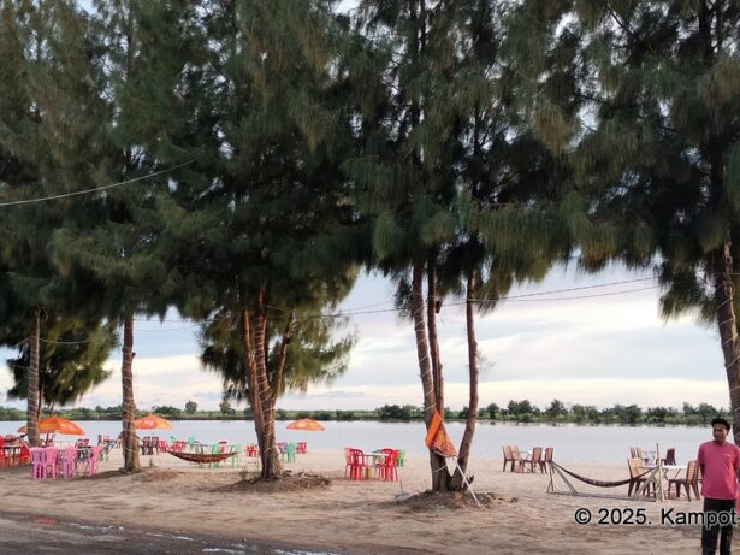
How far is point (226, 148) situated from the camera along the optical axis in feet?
62.7

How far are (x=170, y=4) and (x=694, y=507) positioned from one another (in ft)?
47.6

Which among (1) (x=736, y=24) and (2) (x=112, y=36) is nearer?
(1) (x=736, y=24)

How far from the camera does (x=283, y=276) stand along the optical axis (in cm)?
1868

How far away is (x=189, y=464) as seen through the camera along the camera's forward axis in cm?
3431

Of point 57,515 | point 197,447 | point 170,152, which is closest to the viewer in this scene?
point 57,515

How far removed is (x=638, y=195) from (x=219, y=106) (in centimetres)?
929

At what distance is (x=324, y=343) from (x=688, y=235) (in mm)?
12689

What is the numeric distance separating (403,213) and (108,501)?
7969mm

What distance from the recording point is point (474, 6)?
1613 cm

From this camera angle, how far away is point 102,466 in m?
28.9

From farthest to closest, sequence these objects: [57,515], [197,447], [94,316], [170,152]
[197,447] > [94,316] > [170,152] > [57,515]

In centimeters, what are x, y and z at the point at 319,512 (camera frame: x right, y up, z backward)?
(-86, -397, -1587)

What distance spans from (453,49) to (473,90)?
179 centimetres

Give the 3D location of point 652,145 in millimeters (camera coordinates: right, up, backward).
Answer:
(3728, 1751, -12695)

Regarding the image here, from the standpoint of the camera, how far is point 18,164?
26.1m

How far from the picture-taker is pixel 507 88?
47.7 feet

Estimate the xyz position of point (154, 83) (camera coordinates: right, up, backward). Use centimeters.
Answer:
(-447, 402, -1923)

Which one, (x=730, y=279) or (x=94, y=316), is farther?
(x=94, y=316)

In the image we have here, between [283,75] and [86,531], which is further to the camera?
[283,75]

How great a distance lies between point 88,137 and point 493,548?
14355 millimetres

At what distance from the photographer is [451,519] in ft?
48.1

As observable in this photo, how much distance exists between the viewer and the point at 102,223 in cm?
2107
